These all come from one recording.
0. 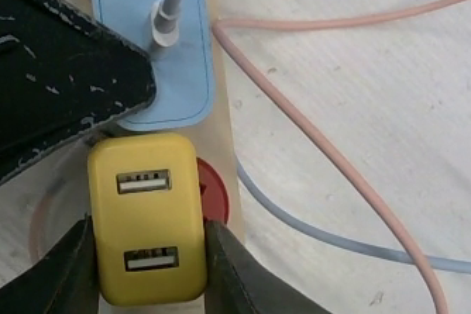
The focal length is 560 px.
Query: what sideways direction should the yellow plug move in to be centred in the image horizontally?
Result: right
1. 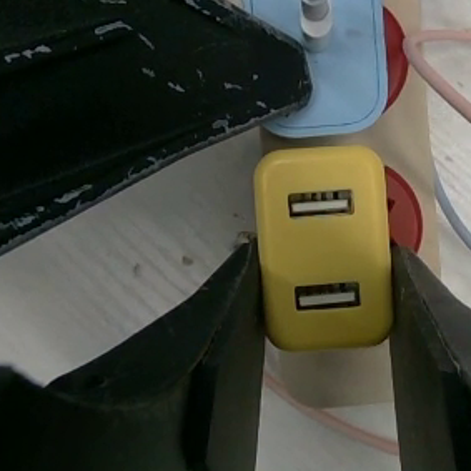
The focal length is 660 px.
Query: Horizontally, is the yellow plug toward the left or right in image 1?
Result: right
